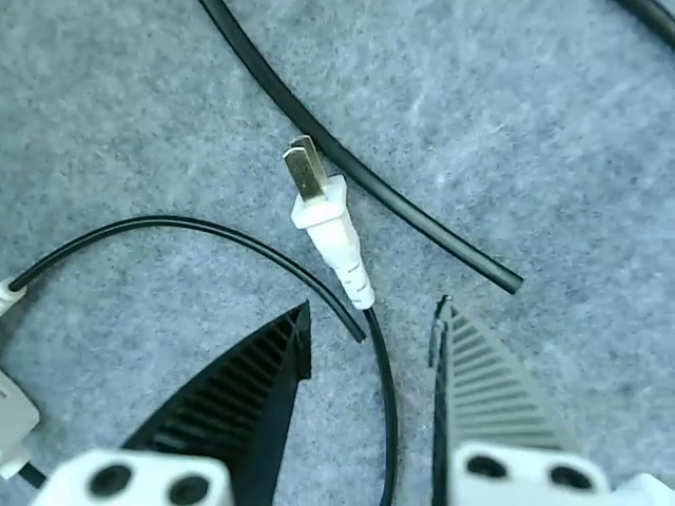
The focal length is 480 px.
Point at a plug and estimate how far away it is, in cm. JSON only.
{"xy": [320, 213], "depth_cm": 12.4}
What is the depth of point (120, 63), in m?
0.133
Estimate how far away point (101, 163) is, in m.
0.144
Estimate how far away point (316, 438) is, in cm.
17.7
